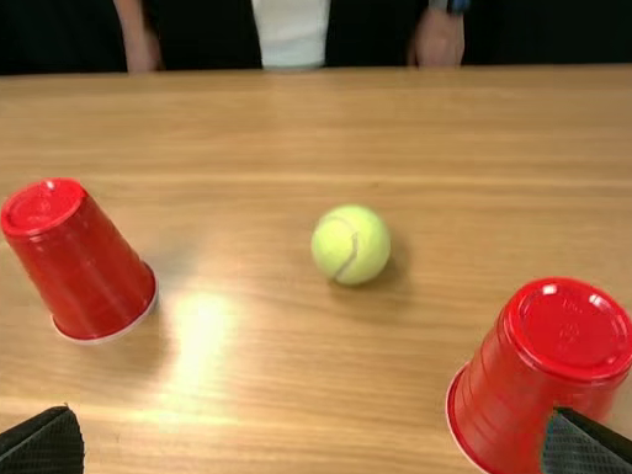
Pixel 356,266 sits 37.8cm from the camera.
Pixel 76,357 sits 38.6cm from the camera.
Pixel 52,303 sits 37.5cm from the camera.
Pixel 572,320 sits 24.4cm from the camera.
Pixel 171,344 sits 38.8cm from the camera.
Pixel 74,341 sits 39.8cm from the camera.
